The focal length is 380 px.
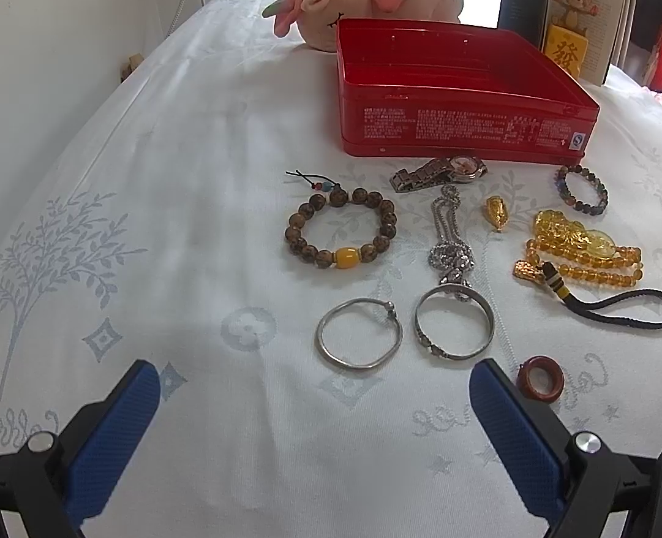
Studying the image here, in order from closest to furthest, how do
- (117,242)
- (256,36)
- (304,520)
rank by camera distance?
(304,520), (117,242), (256,36)

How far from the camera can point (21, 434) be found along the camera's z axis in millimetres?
167

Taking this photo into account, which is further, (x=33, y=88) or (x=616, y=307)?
(x=33, y=88)

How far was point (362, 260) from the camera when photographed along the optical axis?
0.245 metres

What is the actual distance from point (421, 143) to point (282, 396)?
23.3 centimetres

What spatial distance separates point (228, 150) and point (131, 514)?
0.309m

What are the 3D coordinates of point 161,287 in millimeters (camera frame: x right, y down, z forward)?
(-116, 13, 241)

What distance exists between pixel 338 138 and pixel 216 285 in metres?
0.185

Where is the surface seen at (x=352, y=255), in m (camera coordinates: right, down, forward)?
(0.014, -0.008, 0.240)

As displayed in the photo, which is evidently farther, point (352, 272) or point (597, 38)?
point (597, 38)

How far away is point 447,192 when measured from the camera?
0.286m

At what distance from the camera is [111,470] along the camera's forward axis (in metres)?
0.071

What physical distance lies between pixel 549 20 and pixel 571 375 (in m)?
0.530

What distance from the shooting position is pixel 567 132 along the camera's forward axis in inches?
11.16

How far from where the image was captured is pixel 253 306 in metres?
0.229

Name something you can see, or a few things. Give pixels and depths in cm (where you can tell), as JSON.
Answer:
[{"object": "open red tin box", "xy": [460, 122], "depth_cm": 28.6}, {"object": "brown bead bracelet", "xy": [341, 234]}, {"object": "red-brown ring", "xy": [541, 378]}, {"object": "silver chain", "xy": [449, 245]}, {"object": "watch", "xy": [439, 173], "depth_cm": 28.5}, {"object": "gold pendant", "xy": [495, 212], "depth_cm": 26.3}]

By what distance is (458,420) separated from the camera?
0.178 meters

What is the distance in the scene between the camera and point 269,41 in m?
0.539
